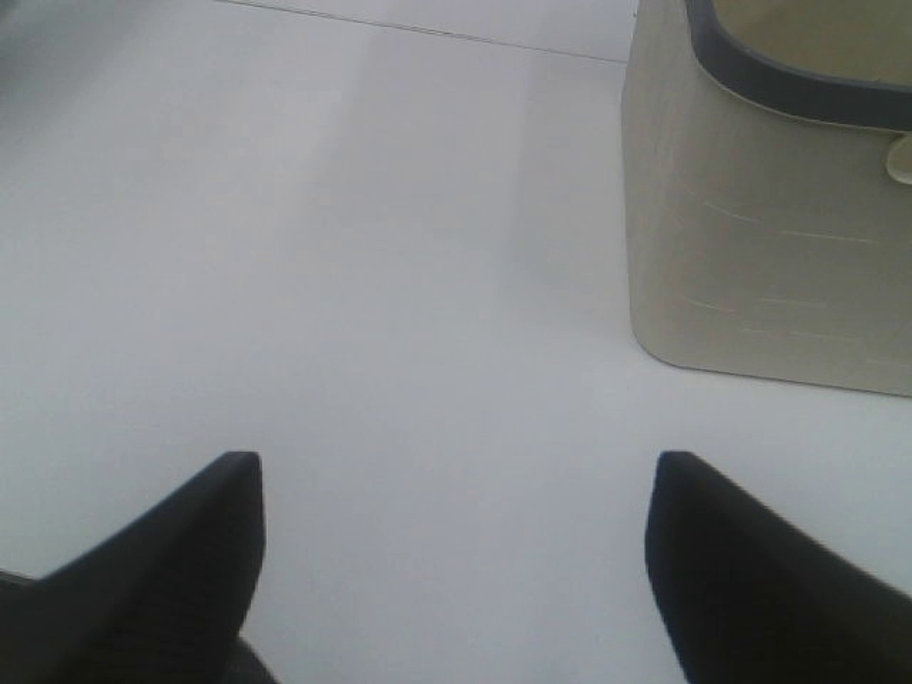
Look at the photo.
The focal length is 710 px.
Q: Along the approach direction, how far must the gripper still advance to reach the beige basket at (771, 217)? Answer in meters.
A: About 0.227 m along the axis.
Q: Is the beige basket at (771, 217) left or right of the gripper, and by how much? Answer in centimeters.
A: About 15.2 cm right, I think.
